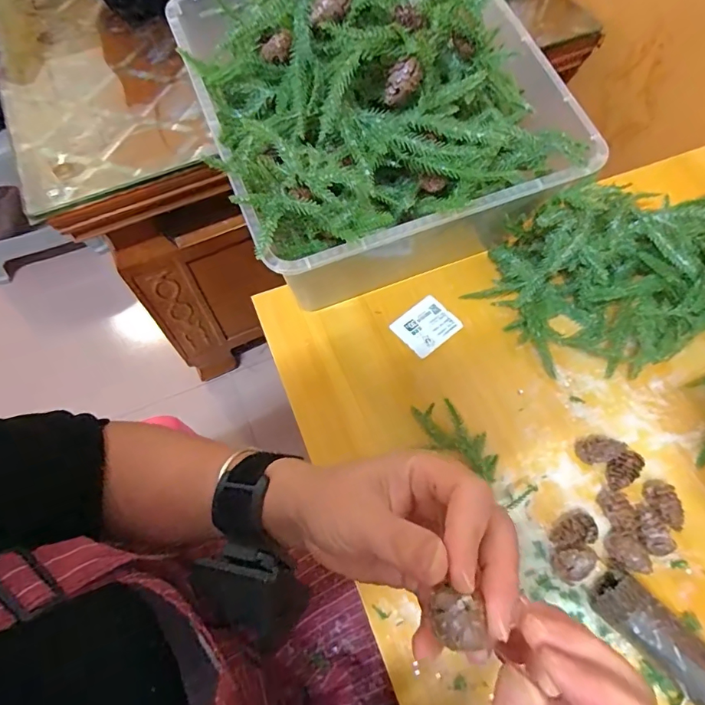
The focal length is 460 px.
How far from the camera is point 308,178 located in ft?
1.00

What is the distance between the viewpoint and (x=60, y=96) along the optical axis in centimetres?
60.2

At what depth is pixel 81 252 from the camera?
48.26 inches

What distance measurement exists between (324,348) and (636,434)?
0.962 ft

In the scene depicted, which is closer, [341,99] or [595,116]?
[341,99]

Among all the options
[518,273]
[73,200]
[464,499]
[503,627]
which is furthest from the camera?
[73,200]

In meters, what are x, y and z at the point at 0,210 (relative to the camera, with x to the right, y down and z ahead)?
(-0.798, -0.322, 1.040)

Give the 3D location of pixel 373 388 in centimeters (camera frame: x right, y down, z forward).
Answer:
(2.0, 3.4, 44.0)

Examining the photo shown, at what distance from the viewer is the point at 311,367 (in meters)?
0.46

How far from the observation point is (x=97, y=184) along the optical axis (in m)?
0.52

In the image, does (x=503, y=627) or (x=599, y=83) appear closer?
(x=503, y=627)

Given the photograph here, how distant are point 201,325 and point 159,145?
33.7 centimetres

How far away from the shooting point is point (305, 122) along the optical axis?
35.9cm

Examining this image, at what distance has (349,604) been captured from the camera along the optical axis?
0.41 meters

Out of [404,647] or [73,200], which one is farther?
[73,200]

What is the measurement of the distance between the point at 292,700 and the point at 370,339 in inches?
12.50

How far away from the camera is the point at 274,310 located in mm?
468

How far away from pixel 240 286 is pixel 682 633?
698 millimetres

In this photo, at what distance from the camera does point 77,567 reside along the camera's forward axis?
0.23 m

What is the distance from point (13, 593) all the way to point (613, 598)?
36.2 centimetres

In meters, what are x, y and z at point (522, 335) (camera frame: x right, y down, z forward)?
(0.166, -0.017, 0.448)

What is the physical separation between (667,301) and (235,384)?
2.660ft

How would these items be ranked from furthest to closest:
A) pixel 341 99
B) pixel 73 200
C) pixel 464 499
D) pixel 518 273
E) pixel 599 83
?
pixel 599 83 > pixel 73 200 > pixel 518 273 > pixel 341 99 > pixel 464 499
